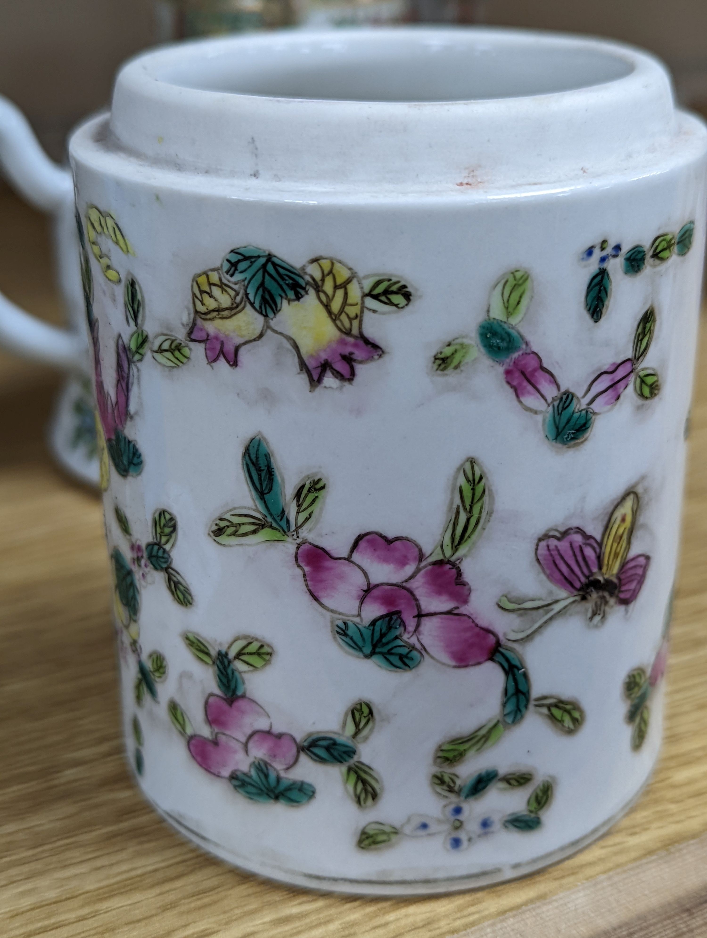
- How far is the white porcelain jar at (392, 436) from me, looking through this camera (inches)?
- 10.2 inches
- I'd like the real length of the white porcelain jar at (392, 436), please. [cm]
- 13.2 centimetres
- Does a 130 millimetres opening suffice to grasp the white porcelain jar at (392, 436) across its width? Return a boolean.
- true
